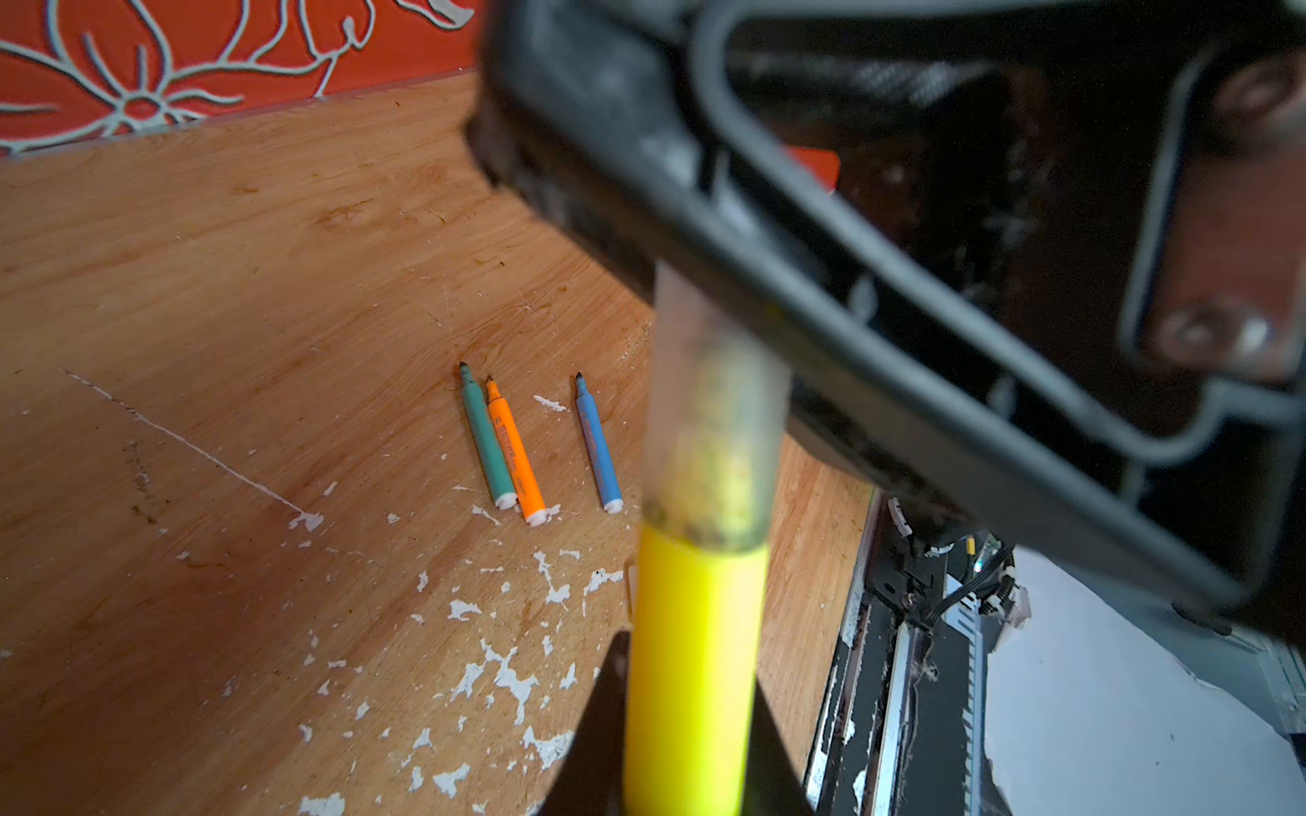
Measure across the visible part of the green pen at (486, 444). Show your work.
True size ≈ 12.1 cm
Endpoints: (460, 363), (508, 508)
Size in the image = √((508 - 460)² + (508 - 363)²) = 153 px
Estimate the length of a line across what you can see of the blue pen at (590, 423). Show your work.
True size ≈ 12.0 cm
Endpoints: (577, 374), (615, 513)
Size in the image = √((615 - 577)² + (513 - 374)²) = 144 px
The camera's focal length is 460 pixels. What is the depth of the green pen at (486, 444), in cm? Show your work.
Distance from the camera = focal length × true size / size in the image = 460 × 12.1 / 153 = 36.4 cm
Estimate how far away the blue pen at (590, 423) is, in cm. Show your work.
Distance from the camera = focal length × true size / size in the image = 460 × 12.0 / 144 = 38.3 cm
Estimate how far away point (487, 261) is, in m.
0.456
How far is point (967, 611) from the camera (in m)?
0.421
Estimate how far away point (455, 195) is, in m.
0.492
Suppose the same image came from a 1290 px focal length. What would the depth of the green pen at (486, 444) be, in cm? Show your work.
Distance from the camera = focal length × true size / size in the image = 1290 × 12.1 / 153 = 102.0 cm
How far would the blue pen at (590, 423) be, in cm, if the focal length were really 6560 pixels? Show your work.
Distance from the camera = focal length × true size / size in the image = 6560 × 12.0 / 144 = 546.7 cm
